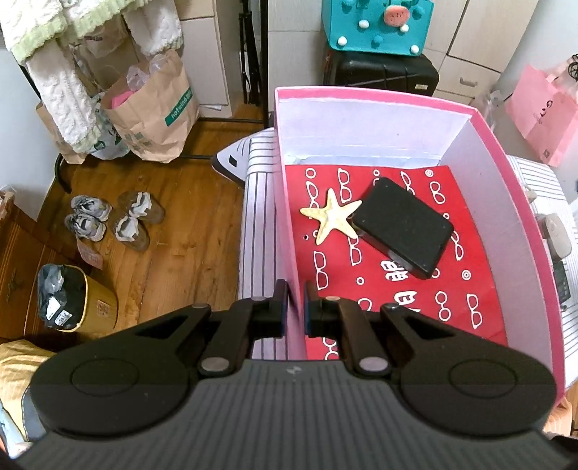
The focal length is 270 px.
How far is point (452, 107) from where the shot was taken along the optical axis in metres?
0.211

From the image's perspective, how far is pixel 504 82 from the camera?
82.0 centimetres

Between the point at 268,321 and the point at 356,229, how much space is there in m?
0.160

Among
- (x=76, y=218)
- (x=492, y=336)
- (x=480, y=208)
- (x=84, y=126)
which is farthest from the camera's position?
(x=76, y=218)

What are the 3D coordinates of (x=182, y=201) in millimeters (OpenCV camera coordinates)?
(-448, -84, 1031)

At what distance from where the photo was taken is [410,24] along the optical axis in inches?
21.88

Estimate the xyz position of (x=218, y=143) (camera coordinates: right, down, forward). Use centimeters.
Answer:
(-33.9, -35.8, 115.1)

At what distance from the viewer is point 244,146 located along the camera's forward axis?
348 mm

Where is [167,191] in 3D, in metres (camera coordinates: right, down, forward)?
(-0.531, -0.133, 1.050)

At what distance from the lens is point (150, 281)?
88.3cm

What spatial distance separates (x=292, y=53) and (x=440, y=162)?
76.6 centimetres

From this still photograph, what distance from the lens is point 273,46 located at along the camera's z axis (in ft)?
2.578

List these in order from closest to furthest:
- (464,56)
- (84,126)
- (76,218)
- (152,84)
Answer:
(84,126) < (152,84) < (464,56) < (76,218)

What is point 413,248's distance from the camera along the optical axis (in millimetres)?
221

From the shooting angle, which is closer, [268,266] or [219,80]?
[268,266]

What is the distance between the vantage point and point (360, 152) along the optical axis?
10.28 inches

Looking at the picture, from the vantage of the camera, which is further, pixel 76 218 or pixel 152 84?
pixel 76 218

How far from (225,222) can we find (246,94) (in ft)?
2.184

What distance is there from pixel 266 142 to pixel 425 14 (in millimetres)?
671

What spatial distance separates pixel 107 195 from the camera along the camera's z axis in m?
1.033

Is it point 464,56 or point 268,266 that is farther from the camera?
point 464,56

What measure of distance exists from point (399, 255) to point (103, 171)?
138.6 cm

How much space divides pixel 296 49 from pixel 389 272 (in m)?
0.863
